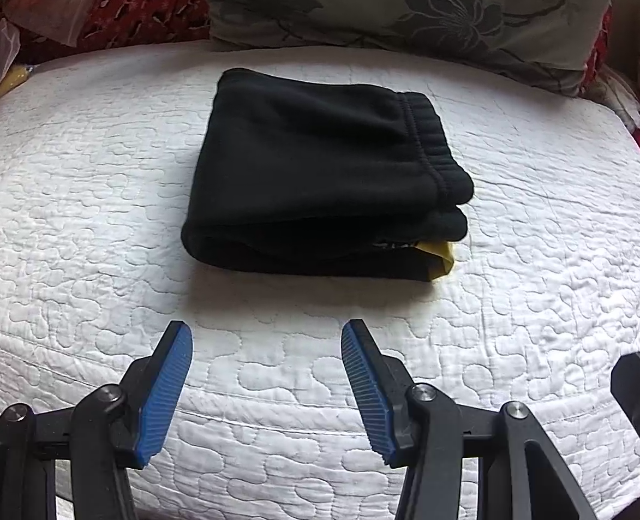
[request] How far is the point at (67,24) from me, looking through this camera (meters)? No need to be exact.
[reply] 0.38 meters
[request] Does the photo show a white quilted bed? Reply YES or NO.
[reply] YES
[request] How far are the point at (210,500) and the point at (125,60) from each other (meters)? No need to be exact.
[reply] 0.57 meters
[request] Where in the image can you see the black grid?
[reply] can't see any black grid
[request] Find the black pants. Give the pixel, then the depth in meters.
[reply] (321,172), 0.18 meters
